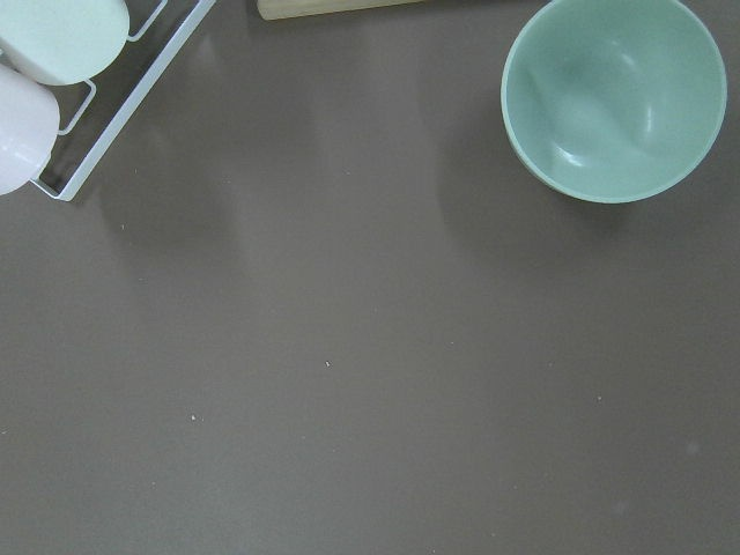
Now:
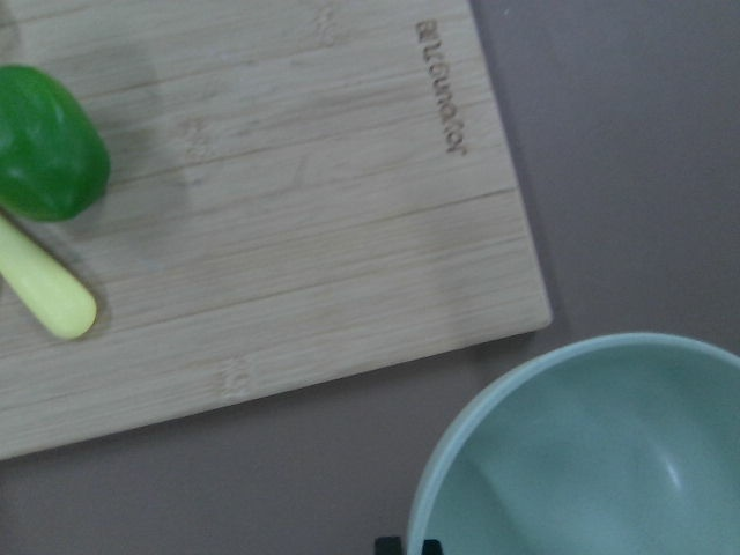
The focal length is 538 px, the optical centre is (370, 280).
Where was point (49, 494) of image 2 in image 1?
[387, 34]
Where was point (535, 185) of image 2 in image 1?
out of view
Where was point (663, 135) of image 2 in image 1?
out of view
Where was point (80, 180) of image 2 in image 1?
out of view
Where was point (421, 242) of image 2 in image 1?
out of view
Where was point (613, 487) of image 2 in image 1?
out of view
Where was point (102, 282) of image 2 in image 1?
out of view
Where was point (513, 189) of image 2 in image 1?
out of view
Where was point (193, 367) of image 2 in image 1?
out of view
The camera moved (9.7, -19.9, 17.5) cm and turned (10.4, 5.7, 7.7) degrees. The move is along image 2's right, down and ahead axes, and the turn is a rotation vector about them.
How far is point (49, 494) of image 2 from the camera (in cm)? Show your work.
Same point in image 1: (387, 34)
Lens distortion: small
With the camera's turn undone = (387, 34) rotated by (-10.4, -5.7, -7.7) degrees = (309, 147)
Disparity in y = 147 - 494 = -347 px
Pixels from centre = 147 - 280 = -133 px
Depth = (focal length * move down - pixels from centre * move ahead) / disparity = (538 * (-19.9) - (-133) * 17.5) / (-347) = (-10706.2 - (-2327.5)) / (-347) = -8378.7 / (-347) = 24.1 cm
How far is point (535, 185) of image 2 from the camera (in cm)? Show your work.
Same point in image 1: out of view, so can't triangulate
Depth ~ 26.7 cm
